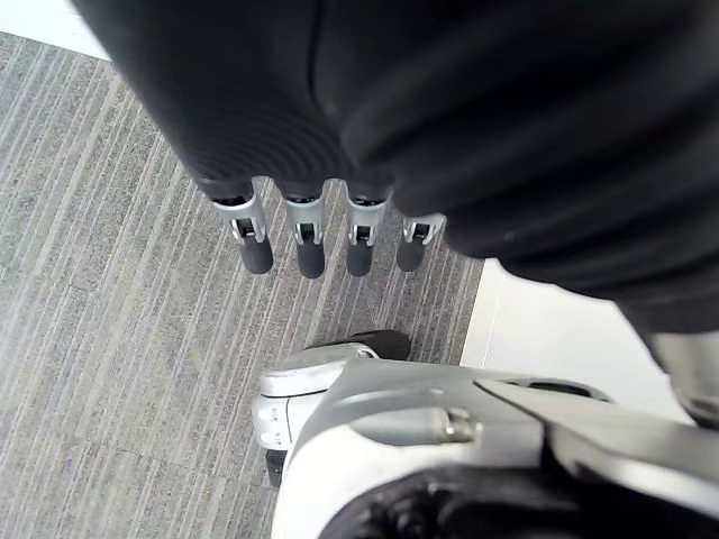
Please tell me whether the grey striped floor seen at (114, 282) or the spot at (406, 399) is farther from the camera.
the grey striped floor seen at (114, 282)
